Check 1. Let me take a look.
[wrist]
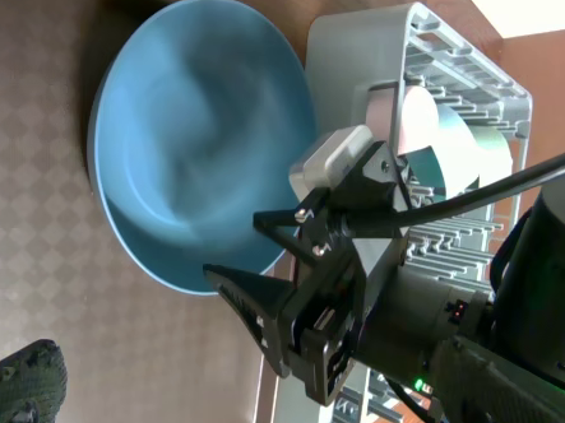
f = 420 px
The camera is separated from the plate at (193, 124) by 321 mm.
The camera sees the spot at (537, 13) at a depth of 780 mm.
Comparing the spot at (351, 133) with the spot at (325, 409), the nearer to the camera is the spot at (351, 133).
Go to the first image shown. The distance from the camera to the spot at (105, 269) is 279 mm.
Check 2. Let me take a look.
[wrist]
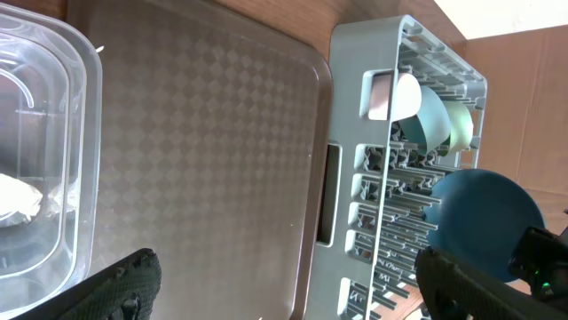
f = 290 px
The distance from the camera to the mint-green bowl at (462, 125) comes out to 543 mm.
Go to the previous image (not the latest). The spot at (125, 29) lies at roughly 271 mm from the camera.
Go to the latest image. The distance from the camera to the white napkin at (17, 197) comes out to 182 mm.
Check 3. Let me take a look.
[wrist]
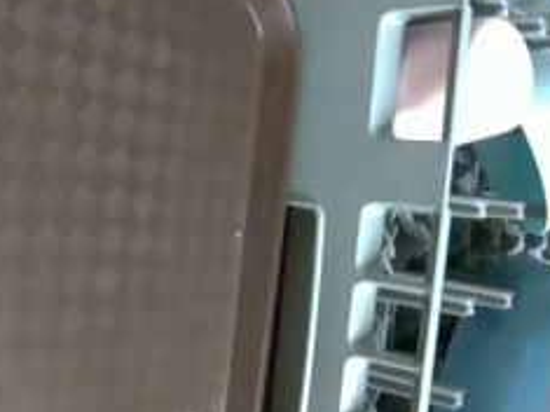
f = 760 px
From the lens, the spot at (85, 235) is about 329 mm away.
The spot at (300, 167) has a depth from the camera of 419 mm.
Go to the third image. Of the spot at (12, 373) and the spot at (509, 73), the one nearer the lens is the spot at (12, 373).
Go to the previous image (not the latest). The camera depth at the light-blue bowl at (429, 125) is 436 mm.
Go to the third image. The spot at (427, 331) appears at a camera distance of 379 mm.
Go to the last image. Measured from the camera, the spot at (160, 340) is 372 mm away.
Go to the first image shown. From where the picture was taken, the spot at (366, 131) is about 187 mm away.
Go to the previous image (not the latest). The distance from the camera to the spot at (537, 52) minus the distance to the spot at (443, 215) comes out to 261 mm.
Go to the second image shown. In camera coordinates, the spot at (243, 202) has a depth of 339 mm.
